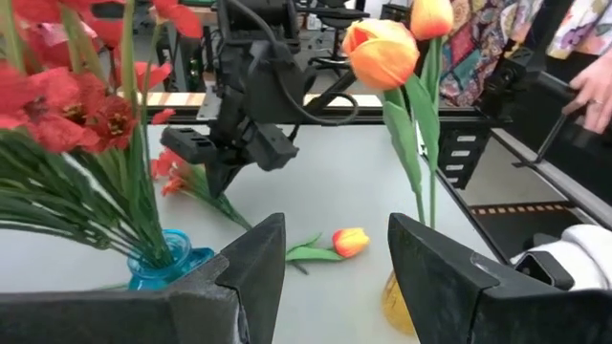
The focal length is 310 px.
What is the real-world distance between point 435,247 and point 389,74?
0.351 ft

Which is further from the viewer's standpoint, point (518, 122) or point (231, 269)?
point (518, 122)

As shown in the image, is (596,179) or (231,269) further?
(596,179)

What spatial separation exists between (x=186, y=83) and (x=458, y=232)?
1.946m

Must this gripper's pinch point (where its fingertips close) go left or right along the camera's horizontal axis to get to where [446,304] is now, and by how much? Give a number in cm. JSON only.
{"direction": "right", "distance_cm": 2.1}

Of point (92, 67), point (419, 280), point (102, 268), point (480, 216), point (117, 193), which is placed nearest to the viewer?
point (419, 280)

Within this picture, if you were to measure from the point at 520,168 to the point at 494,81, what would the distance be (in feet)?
6.041

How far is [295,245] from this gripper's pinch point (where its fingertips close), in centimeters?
31.6

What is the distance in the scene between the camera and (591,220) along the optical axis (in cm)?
179.1

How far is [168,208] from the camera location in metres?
0.452

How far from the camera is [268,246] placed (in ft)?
0.263

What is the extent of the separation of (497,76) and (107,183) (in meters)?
0.796

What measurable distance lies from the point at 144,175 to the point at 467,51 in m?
3.391

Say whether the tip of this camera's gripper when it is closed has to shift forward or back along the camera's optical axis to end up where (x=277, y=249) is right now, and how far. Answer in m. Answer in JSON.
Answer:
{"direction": "back", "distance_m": 0.021}

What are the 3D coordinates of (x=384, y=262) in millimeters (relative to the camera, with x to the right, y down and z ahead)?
(99, 114, 403)

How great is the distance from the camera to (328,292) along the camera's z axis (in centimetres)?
36.2

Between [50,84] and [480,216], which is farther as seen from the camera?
[480,216]

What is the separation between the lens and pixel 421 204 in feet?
0.833

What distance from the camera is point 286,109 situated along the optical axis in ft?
0.995

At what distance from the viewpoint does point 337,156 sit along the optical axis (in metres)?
0.593

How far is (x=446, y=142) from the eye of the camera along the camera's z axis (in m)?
0.744

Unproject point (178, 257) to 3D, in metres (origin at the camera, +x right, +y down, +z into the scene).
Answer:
(-0.101, 0.064, 0.239)

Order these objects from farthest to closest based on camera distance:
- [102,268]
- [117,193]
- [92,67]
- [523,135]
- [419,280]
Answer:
1. [523,135]
2. [102,268]
3. [117,193]
4. [92,67]
5. [419,280]

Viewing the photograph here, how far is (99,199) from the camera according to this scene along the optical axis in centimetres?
17.4

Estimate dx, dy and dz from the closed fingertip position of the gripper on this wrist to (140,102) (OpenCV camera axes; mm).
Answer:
(-94, -55, 42)

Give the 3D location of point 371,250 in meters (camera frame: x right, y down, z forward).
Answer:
(0.084, 0.102, 0.416)

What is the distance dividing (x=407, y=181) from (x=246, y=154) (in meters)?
0.307
